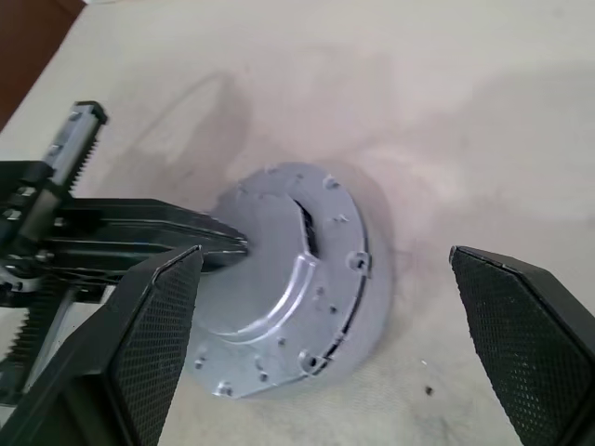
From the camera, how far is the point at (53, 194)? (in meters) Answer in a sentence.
It's roughly 0.135 m from the lens.
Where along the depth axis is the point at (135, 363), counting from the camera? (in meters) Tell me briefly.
0.061 m from the camera.
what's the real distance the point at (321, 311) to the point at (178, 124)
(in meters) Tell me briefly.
Close to 0.208 m.
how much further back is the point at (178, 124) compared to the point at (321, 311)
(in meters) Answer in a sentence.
The point at (178, 124) is farther by 0.154 m.
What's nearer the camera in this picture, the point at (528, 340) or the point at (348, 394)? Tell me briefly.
The point at (528, 340), I think.
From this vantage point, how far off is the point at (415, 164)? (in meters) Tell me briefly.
About 0.156 m from the camera.
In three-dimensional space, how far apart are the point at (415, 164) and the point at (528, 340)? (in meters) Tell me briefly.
Around 0.100 m, point to point.
